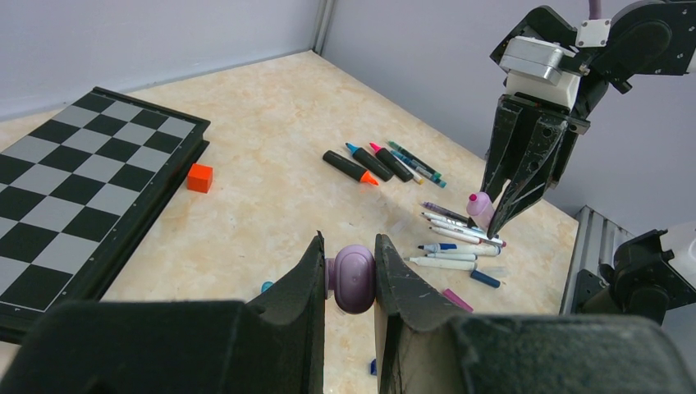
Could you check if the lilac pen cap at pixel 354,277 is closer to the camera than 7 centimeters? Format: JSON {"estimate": false}
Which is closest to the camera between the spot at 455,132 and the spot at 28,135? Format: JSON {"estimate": "spot at 28,135"}
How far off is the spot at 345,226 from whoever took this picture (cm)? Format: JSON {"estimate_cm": 49.2}
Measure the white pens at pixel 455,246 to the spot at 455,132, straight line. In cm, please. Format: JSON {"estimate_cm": 38.4}
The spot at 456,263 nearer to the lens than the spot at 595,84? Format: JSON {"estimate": false}
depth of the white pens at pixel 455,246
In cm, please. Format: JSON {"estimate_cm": 51.3}
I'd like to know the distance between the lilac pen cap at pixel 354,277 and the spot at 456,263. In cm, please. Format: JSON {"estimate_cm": 40.8}
